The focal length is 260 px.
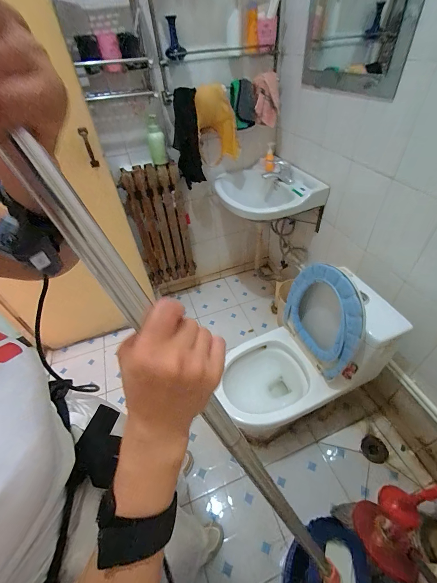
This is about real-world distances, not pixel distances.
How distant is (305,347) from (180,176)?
1025mm

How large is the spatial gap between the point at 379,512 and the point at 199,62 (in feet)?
5.51

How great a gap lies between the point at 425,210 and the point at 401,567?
3.207ft

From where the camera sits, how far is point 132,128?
3.696 ft

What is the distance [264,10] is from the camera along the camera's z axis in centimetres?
97.2

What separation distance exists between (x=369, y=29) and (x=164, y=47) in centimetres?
89.6

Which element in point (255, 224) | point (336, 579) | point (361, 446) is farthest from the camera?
point (255, 224)

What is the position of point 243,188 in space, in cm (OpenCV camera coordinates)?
(14.4, -59.7, 147.7)

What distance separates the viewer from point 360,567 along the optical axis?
2.132 ft

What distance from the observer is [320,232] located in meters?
1.31

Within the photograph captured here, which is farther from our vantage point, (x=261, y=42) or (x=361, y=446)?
(x=361, y=446)

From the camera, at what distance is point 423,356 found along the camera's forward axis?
3.177 ft

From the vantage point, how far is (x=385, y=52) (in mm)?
1170

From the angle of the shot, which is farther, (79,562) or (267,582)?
(267,582)

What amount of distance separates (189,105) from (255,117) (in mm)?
319

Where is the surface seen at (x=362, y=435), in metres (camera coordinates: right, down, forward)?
(0.692, 0.685, 1.241)

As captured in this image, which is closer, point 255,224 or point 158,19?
point 158,19

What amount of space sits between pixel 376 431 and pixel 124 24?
2006mm

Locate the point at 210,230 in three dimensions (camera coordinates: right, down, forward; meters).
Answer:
(-0.051, -0.400, 1.683)

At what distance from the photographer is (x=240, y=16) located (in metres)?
1.01

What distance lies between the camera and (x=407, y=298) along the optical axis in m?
1.01

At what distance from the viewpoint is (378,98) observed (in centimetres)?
83.5

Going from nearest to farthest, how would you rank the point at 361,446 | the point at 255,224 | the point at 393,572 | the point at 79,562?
the point at 79,562 → the point at 393,572 → the point at 361,446 → the point at 255,224
